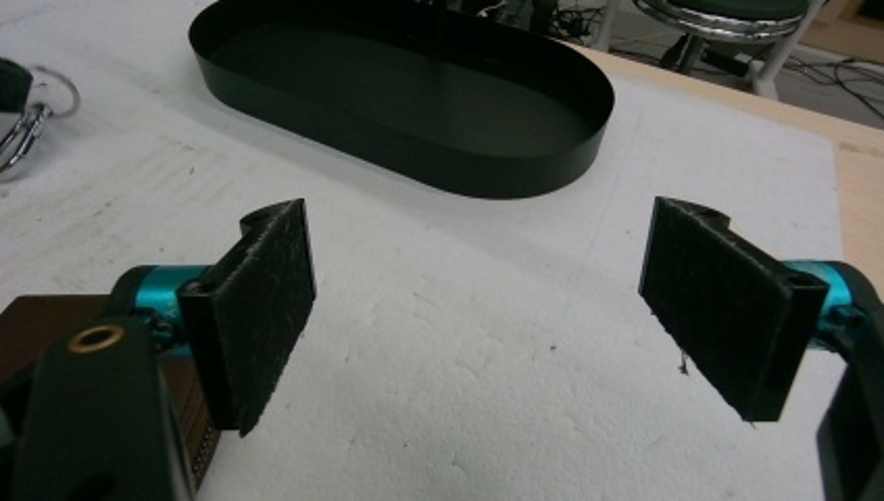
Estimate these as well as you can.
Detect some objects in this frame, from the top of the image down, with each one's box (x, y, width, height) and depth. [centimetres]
- black oval tray: [190, 0, 425, 198]; 32.2 cm
- metal ring: [69, 324, 56, 31]; 7.5 cm

